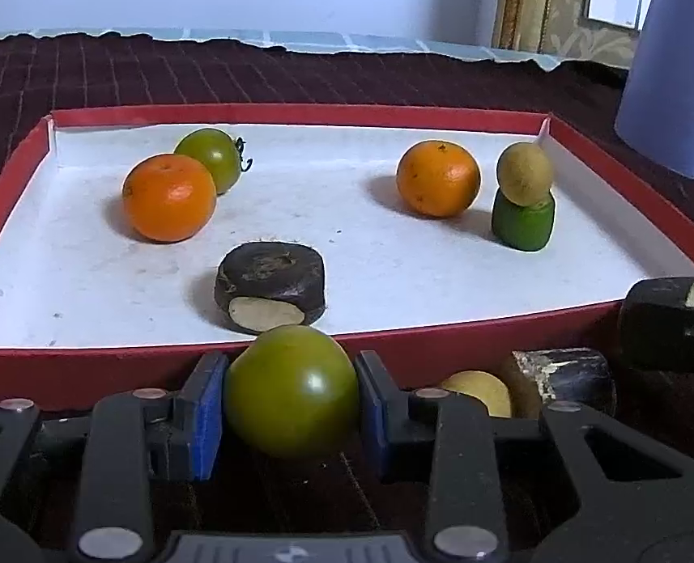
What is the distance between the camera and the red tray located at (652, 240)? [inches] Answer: 11.7 in
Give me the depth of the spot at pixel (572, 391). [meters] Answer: 0.179 m
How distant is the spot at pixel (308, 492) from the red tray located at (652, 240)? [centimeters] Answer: 23.0 cm
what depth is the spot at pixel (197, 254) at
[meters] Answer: 0.263 m
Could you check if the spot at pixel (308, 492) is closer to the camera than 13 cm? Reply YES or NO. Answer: NO
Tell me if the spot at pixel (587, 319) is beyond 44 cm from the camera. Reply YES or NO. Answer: NO
